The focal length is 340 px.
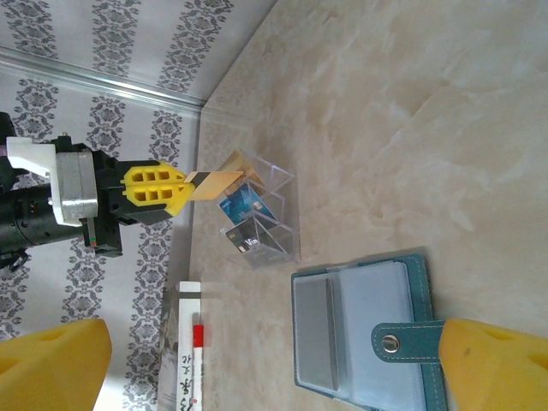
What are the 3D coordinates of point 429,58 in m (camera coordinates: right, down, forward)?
(0.105, -0.102, 0.226)

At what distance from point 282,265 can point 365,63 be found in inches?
8.58

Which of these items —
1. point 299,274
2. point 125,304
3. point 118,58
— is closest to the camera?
point 299,274

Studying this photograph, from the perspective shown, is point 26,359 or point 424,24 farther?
point 424,24

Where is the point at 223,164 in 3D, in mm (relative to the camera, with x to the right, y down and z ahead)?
(-56, -49, 376)

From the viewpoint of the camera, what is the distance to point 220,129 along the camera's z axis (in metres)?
0.648

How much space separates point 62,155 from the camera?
24.4 cm

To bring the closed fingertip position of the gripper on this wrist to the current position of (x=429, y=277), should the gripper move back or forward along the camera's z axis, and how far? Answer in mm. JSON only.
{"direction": "forward", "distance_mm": 115}

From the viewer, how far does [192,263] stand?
721 millimetres

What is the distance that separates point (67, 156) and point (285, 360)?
0.898 feet

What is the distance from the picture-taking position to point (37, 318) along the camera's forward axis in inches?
25.57

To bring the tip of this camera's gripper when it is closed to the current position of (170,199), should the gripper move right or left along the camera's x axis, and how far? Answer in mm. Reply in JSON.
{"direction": "left", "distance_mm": 97}

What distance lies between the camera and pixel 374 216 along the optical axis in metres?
0.256

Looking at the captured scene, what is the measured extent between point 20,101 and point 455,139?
81.2 cm

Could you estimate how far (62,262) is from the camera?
683 mm

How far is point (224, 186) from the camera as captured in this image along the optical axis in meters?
0.356

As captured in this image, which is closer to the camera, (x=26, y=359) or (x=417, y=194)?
(x=26, y=359)

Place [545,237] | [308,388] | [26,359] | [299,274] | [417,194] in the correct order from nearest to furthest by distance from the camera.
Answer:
1. [26,359]
2. [545,237]
3. [417,194]
4. [308,388]
5. [299,274]

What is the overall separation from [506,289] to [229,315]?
396 millimetres

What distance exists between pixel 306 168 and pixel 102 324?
282 mm

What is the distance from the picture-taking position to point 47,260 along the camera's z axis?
2.202ft

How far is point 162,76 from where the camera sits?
742 mm

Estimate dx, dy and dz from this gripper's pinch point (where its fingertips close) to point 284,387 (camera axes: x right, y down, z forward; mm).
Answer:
(10, 146, 248)

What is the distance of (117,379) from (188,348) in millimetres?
233

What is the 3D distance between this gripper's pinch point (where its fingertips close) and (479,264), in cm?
14.2

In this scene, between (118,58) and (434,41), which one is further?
(118,58)

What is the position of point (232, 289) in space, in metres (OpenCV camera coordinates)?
(-0.062, 0.120, 0.500)
